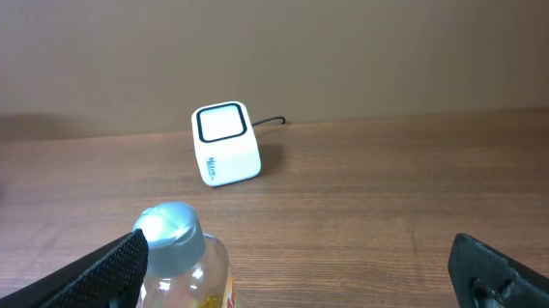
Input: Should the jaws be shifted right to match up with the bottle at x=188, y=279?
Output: Nope
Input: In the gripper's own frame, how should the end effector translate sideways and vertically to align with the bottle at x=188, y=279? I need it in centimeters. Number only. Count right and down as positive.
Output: (-5, 6)
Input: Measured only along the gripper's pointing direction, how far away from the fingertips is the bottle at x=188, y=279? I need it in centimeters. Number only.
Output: 4
